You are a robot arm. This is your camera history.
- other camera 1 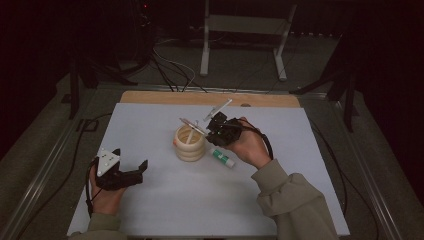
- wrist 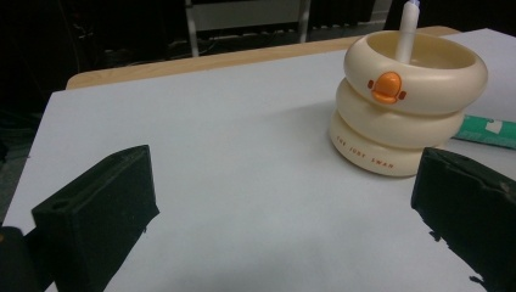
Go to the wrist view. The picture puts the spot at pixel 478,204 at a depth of 6.6 centimetres.
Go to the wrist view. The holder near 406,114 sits 19.1 centimetres from the camera.
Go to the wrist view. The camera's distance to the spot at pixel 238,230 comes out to 19.3 centimetres.
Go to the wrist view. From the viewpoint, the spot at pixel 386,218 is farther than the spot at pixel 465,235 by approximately 13.2 centimetres.
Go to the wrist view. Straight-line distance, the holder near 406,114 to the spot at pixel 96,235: 19.9 centimetres.
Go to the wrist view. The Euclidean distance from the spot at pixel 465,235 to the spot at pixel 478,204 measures 1.1 centimetres.
